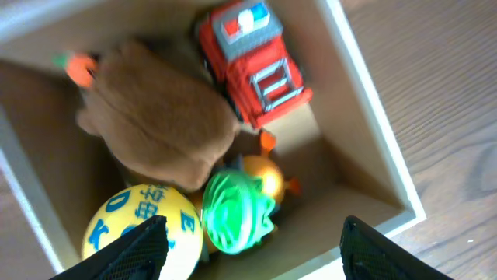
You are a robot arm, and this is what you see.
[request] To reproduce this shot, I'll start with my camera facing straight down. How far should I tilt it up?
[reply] 5°
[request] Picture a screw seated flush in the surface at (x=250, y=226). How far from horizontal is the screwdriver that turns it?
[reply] 65°
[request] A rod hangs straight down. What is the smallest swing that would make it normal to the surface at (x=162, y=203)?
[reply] 57°
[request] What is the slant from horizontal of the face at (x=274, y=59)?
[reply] 23°
